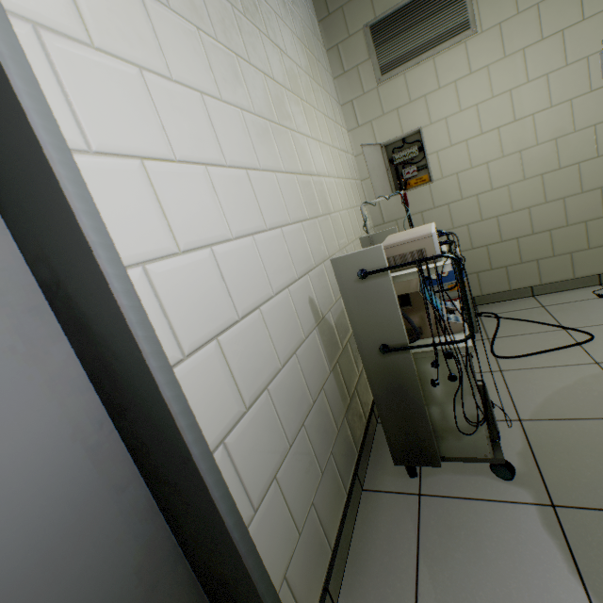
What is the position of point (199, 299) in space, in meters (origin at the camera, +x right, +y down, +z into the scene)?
(-0.28, -0.01, 0.84)

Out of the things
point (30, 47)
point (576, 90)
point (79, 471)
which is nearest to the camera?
point (30, 47)

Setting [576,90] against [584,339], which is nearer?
[584,339]

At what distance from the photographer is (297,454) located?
1.11m

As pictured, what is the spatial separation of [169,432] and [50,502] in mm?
270

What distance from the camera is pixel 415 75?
2.74 metres

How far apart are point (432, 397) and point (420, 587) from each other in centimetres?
67

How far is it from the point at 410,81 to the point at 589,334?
100 inches

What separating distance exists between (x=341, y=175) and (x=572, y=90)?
1936 mm

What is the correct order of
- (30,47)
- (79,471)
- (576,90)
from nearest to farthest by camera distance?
(30,47)
(79,471)
(576,90)

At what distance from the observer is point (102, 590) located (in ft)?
2.32

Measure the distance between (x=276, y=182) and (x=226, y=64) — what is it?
1.58 feet

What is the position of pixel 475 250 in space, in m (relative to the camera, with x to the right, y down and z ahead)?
(1.74, -0.51, 3.02)

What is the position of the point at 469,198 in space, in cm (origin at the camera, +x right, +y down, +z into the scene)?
(161, -99, 289)

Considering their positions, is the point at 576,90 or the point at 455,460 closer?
the point at 455,460

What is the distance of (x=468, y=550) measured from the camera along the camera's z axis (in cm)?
114

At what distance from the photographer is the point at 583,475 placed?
1255 mm

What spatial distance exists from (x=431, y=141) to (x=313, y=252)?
2.11 meters

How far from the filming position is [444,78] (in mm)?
2672

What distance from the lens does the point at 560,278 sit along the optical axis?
2840 millimetres

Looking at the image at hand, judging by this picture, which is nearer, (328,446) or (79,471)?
(79,471)

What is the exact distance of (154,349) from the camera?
68 cm

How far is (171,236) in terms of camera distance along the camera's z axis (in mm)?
796
